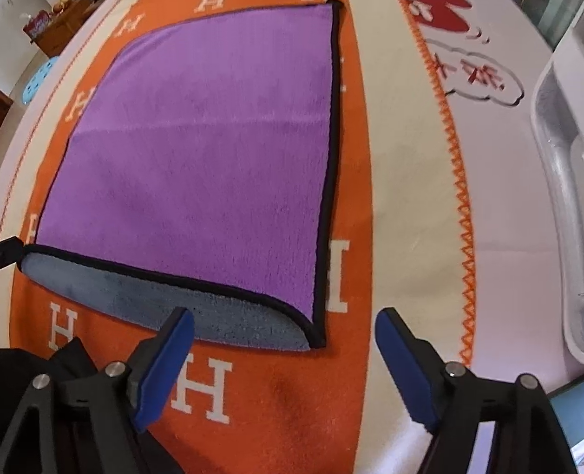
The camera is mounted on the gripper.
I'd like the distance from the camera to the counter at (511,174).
About 180mm.
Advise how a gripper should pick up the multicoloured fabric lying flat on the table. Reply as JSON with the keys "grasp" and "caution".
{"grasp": "pinch a loose edge or fold and lift slowly", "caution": "avoid snagging the stitching or trim"}
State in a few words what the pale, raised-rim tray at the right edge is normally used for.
holding or carrying items
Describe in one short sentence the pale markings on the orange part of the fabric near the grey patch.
They are pale, angular motifs made of short crossing bars.
